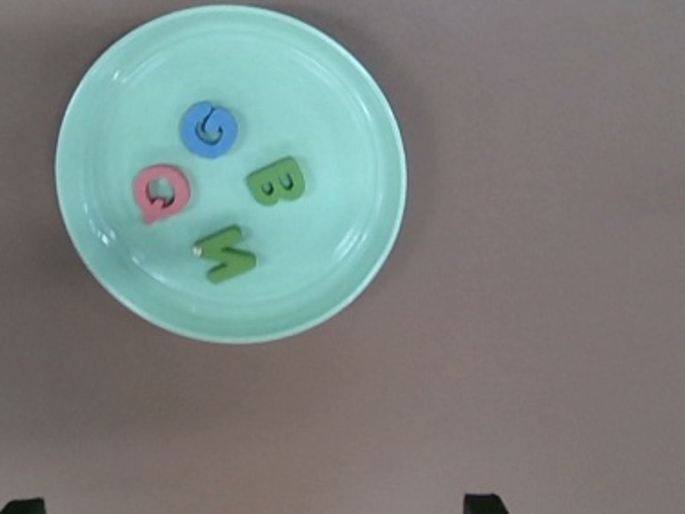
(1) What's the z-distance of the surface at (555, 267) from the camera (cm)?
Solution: About 45.5cm from the camera.
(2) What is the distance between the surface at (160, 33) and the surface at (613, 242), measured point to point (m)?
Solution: Just about 0.300m.
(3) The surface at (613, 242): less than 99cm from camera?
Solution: yep
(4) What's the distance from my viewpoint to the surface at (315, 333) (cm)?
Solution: The camera is 46.3cm from the surface at (315, 333).
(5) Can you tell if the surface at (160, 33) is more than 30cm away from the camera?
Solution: yep
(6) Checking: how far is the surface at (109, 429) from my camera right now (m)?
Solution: Around 0.482m.
